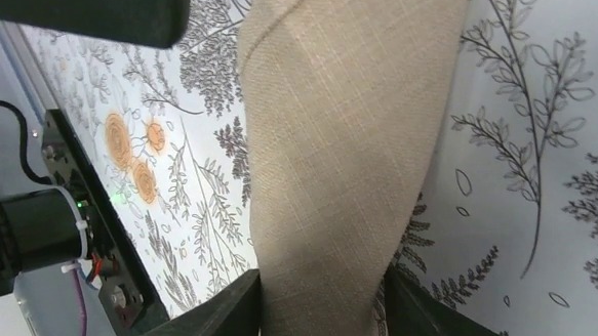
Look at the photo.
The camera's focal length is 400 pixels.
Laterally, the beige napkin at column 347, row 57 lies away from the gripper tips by 6 mm right.
